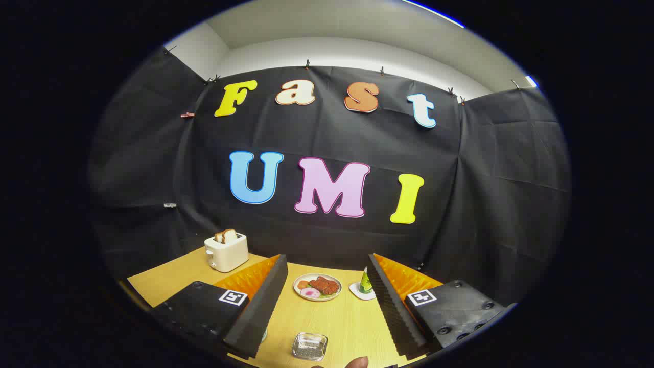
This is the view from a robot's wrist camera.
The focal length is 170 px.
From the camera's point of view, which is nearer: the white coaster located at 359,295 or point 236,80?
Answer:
The white coaster located at 359,295
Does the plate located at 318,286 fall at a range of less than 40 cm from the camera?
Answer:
No
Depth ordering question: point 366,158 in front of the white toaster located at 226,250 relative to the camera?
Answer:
No
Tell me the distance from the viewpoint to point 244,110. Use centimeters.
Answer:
80.1 cm
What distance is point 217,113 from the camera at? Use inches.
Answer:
31.7 in
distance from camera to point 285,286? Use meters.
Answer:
0.570 m
